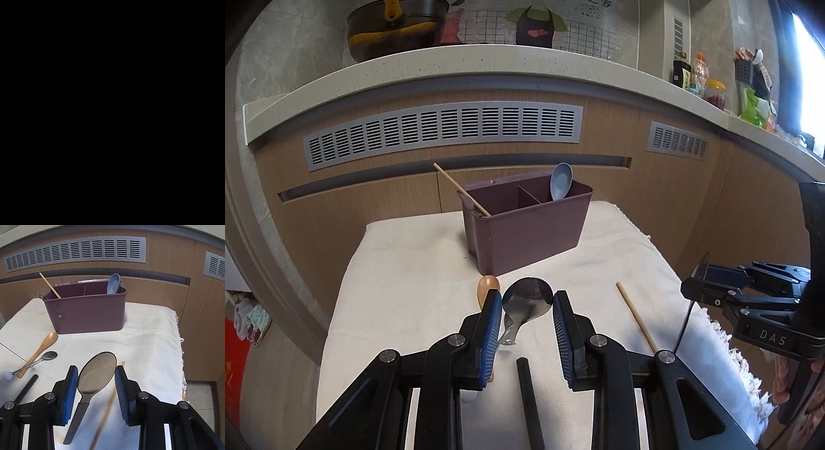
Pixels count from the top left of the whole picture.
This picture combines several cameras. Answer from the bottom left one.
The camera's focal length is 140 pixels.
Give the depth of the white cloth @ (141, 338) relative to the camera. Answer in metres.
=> 0.322
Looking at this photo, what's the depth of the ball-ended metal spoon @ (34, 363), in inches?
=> 10.5
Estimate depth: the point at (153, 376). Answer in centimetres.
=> 24.2
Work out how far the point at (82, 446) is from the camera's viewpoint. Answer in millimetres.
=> 154
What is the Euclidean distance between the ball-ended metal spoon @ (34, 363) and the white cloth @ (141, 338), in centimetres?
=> 25.3
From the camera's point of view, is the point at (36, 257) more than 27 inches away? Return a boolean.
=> false
